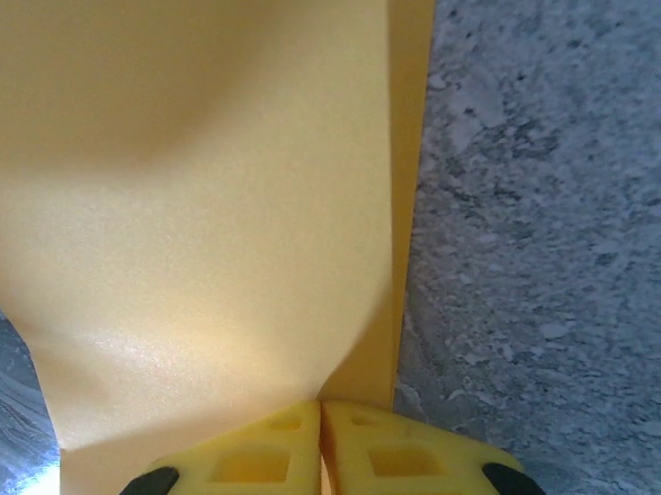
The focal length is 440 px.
If I'm looking through this camera, how far away is the paper located at x=193, y=207? I need it in cm. A rough figure will do. Digits only. Answer: 8
What's the as-the-crow-flies distance from the point at x=635, y=407 to the paper located at x=193, y=207? I need it in cm. A rough figure will do. Digits only. Answer: 8
What distance is there between the point at x=544, y=458 and the point at x=208, y=369? I need it in cm. A rough figure will do. Digits only. Answer: 7
Give me the depth of the point at x=544, y=458. I need it in cm. A rough figure will do. Digits only. Answer: 8
Need the closer of the point at x=208, y=369 and the point at x=640, y=298 to the camera. Answer: point at x=640, y=298
I'd like to know the distance between the point at x=527, y=419 and the point at x=7, y=206. I need it in cm. A rough figure will do. Digits only. Answer: 12
the depth at the point at x=527, y=419? I need it in cm. A rough figure will do. Digits only. Answer: 8
